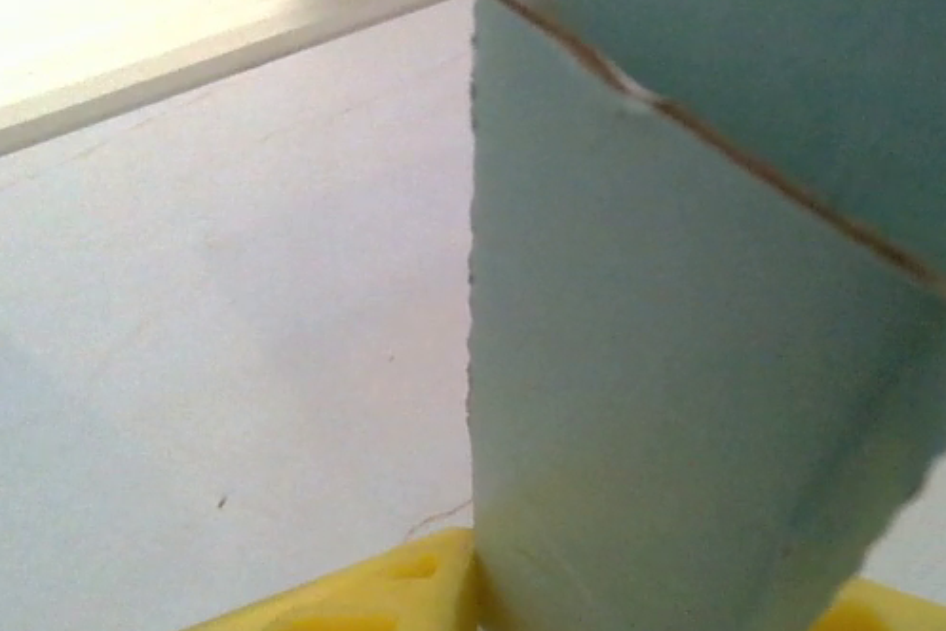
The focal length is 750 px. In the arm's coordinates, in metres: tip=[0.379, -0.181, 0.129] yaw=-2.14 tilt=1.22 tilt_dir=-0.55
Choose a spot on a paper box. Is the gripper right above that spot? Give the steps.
Paper box: pixel (718, 308)
Going straight down, the gripper lands at: (579, 564)
Gap right in the image ≈ 0.014 m
Gap up in the image ≈ -0.005 m, ignoring height (the point only appears above the landing spot because of the viewpoint)
Image right, in the arm's axes = (cos(yaw), sin(yaw)) = (cos(-2.14), sin(-2.14)) = (-0.539, -0.842)
Image up, in the arm's axes = (-sin(yaw), cos(yaw)) = (0.842, -0.539)
Move = gap right * image right + gap up * image up = 0.014 * (-0.539, -0.842) + (-0.005) * (0.842, -0.539) = (-0.012, -0.009) m
New position = tip + move = (0.379, -0.181) + (-0.012, -0.009) = (0.367, -0.190) m
Length of the move = sqrt((-0.012)^2 + (-0.009)^2) = 0.015 m
Lined up (within 0.02 m)? 0.015 < 0.02, so yes
